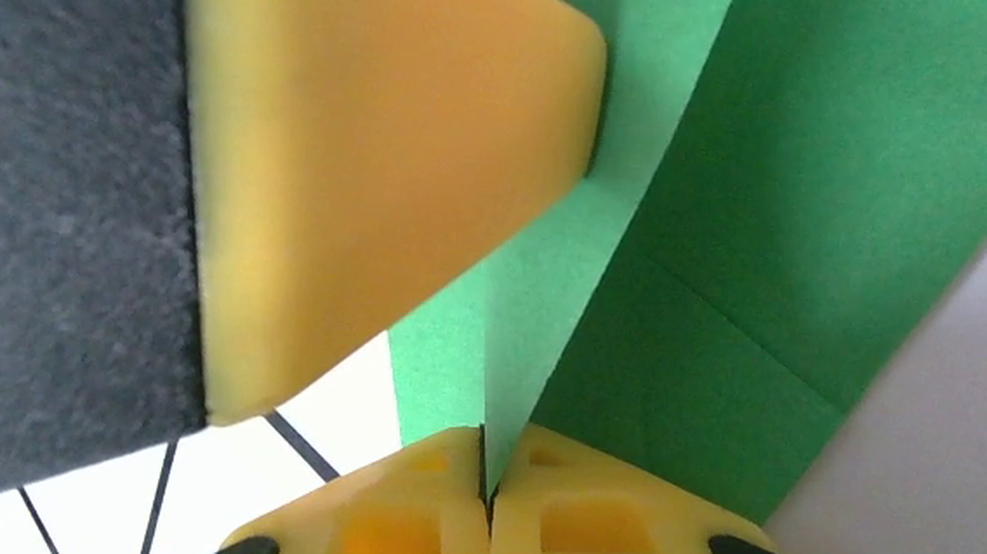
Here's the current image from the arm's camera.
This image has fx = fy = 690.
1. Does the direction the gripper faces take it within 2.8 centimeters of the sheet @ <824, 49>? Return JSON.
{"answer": false}
